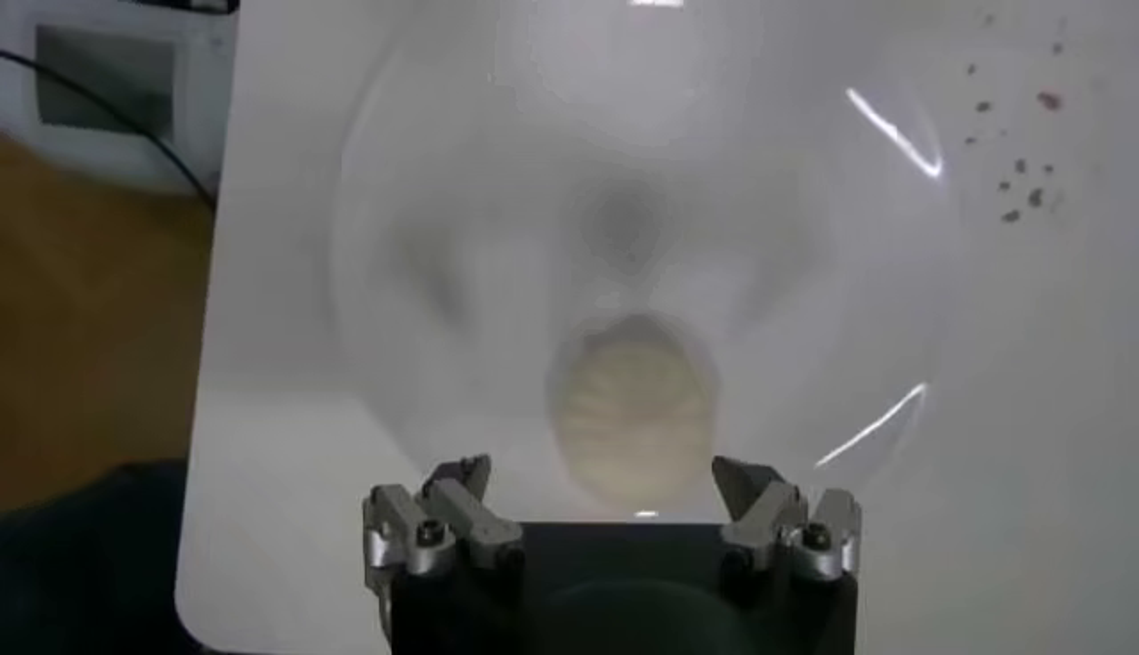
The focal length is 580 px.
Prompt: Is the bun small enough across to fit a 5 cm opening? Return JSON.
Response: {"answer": false}

